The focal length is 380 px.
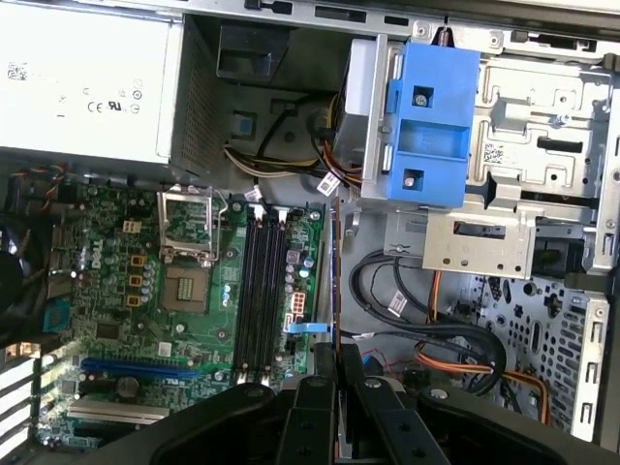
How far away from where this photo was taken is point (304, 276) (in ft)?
1.14

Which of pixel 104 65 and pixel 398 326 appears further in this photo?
pixel 398 326

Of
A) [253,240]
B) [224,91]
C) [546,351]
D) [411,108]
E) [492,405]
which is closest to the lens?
[492,405]

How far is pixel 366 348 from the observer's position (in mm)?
370

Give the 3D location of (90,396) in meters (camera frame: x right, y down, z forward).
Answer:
(-0.204, 0.148, 0.350)

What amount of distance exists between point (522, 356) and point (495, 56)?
0.21 metres

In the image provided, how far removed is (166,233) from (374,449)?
11.76 inches

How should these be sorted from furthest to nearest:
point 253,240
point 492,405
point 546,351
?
point 253,240, point 546,351, point 492,405

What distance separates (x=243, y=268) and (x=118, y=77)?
187 millimetres

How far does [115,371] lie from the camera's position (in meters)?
0.35

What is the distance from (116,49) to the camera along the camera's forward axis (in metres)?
0.20

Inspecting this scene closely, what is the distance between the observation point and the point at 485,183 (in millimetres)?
209

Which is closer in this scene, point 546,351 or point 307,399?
point 307,399

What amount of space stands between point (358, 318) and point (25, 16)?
326 millimetres

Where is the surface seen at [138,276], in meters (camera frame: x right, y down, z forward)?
(-0.156, 0.036, 0.345)

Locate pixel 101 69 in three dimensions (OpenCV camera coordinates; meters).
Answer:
(-0.114, -0.091, 0.205)

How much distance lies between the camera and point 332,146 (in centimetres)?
31.2

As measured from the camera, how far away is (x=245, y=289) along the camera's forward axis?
0.35 meters

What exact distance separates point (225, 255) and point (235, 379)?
11.1 cm

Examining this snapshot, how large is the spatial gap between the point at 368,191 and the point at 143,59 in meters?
0.14

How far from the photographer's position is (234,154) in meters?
0.34

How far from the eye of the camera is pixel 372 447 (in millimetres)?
96

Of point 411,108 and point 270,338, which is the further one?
point 270,338
